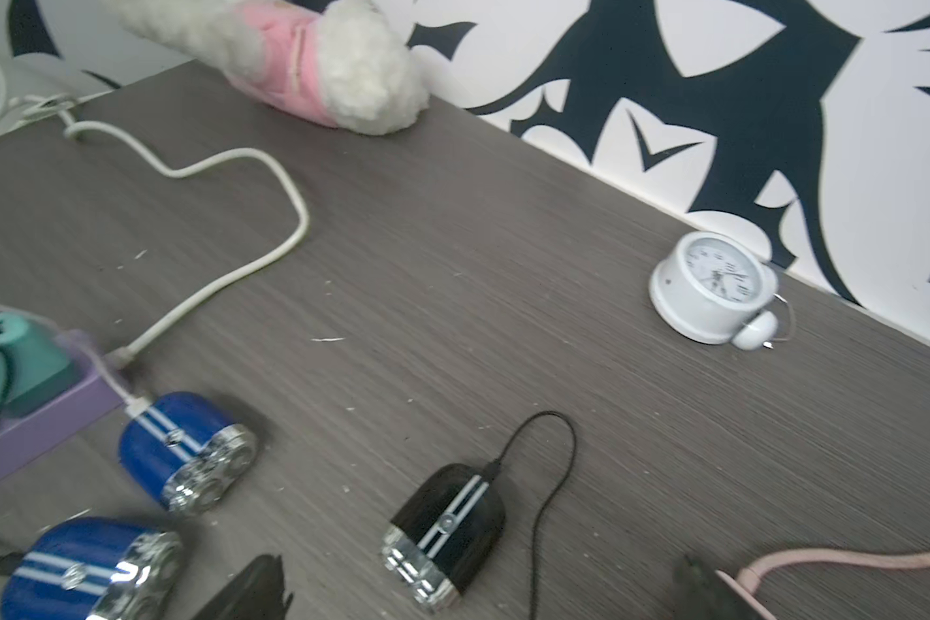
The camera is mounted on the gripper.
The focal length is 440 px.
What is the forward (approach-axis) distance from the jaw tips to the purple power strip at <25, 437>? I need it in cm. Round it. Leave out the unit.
15
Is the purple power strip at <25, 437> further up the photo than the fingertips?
yes
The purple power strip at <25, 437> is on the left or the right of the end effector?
left
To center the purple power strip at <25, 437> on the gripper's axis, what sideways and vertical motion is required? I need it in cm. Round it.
29 to the left, 9 down
